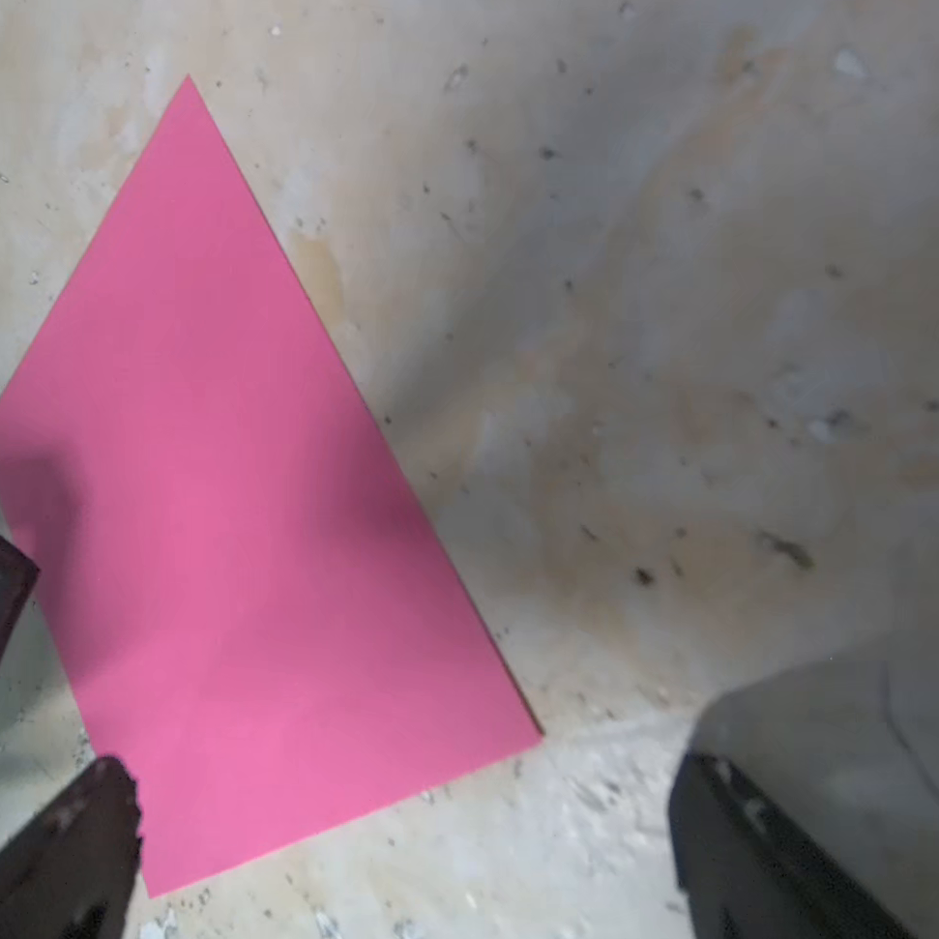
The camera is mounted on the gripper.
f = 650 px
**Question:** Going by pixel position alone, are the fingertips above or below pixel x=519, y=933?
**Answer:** above

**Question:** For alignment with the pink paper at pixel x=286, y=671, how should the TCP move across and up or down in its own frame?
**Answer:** left: 2.4 cm and down: 2.3 cm

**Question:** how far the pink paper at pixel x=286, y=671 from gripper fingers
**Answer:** about 5.5 cm

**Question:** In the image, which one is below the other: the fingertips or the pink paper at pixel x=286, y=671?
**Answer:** the fingertips

